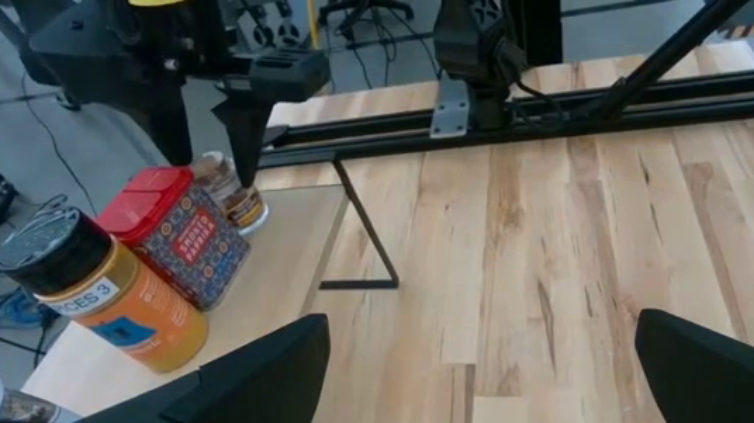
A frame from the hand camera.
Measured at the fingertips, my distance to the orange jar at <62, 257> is 231 millimetres.
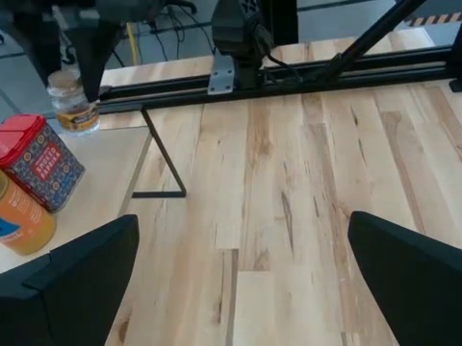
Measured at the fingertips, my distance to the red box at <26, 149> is 256 millimetres.
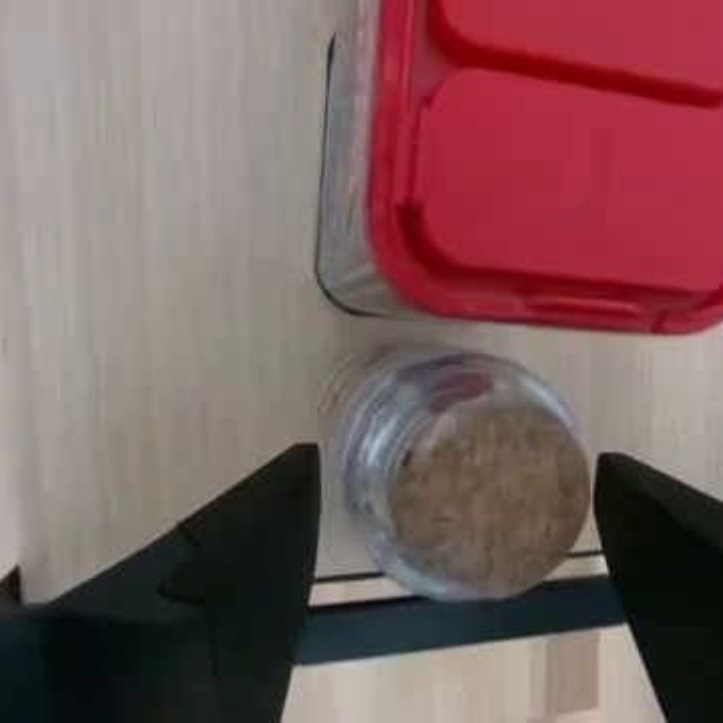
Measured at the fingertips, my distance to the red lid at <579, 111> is 61 millimetres.
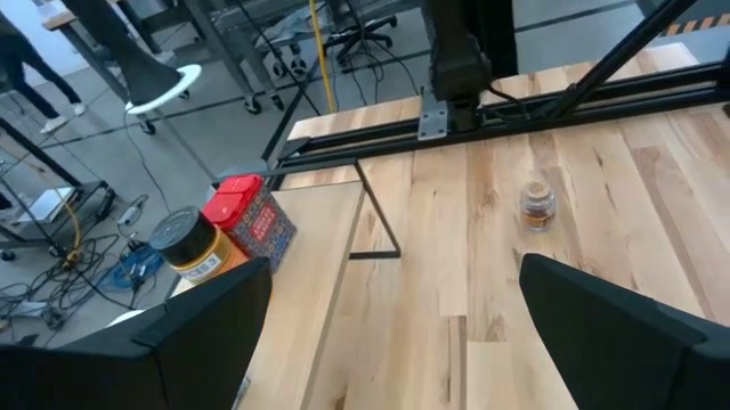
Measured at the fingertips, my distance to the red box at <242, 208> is 251 millimetres.
